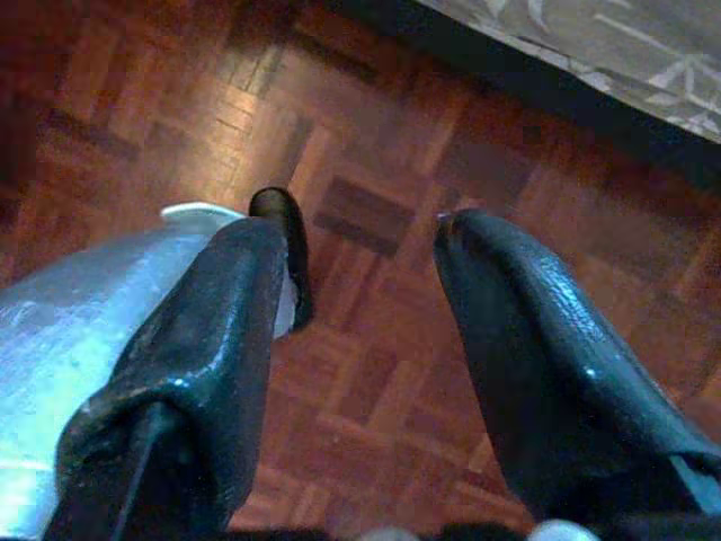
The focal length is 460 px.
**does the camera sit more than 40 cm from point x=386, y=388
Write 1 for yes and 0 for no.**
1

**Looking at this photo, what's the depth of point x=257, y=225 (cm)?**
Approx. 8.6 cm

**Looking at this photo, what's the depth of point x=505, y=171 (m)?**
Approx. 0.663 m

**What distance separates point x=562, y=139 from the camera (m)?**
Approx. 0.655 m

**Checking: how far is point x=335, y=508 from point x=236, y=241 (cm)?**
Approx. 81.5 cm

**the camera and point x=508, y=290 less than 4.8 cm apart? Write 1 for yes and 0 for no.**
0

